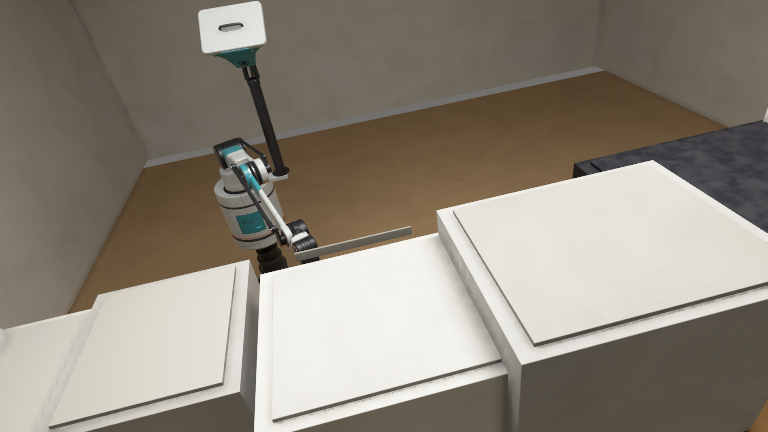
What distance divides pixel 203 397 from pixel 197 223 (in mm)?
3175

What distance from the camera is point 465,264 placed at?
3.612ft

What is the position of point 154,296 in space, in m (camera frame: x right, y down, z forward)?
(-0.691, 0.242, 1.357)

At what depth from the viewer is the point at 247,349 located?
1.198 meters

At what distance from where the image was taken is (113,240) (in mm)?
3926

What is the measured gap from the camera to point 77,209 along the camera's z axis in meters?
3.629

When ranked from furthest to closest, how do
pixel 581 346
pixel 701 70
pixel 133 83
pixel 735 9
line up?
pixel 133 83
pixel 701 70
pixel 735 9
pixel 581 346

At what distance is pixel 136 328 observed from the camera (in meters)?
1.255

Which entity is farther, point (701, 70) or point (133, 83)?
point (133, 83)

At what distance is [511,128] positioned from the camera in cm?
462.9

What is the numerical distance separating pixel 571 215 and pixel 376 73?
441.6 cm

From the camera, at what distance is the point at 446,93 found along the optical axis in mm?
5535

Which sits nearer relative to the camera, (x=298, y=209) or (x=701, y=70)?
(x=298, y=209)

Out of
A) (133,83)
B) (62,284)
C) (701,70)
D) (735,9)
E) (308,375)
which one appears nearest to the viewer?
(308,375)

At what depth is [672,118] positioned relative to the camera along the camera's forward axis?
14.215ft

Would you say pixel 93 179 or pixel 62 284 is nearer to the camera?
pixel 62 284

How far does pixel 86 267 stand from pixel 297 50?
9.687ft

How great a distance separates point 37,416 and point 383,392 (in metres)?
0.874

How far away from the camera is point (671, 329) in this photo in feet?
2.901

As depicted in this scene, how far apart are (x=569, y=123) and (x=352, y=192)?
2326 mm

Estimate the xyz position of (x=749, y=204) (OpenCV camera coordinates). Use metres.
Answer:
(0.977, -0.031, 1.205)

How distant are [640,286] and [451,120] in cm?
422.1

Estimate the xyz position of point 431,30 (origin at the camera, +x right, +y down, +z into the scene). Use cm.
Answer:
(53.6, -209.4, 508.9)
